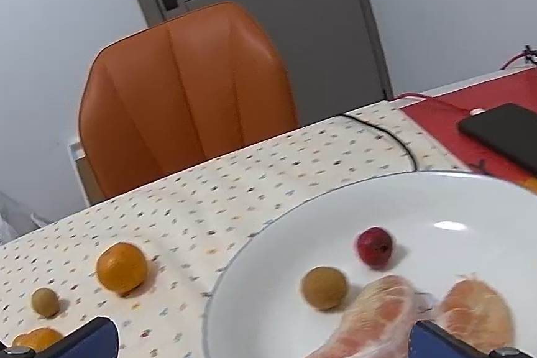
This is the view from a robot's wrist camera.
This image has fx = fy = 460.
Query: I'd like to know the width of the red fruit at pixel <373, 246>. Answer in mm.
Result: To fit around the red fruit at pixel <373, 246>, the fingers should spread 24 millimeters.
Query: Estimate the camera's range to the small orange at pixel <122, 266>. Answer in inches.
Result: Measured from the camera, the small orange at pixel <122, 266> is 14 inches away.
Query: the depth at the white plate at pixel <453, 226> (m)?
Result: The white plate at pixel <453, 226> lies at roughly 0.28 meters from the camera.
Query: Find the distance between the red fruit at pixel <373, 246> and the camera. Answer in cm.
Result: The red fruit at pixel <373, 246> sits 28 centimeters from the camera.
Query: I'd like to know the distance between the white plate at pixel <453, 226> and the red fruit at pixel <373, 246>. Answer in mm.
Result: Between the white plate at pixel <453, 226> and the red fruit at pixel <373, 246>, the distance is 57 millimeters.
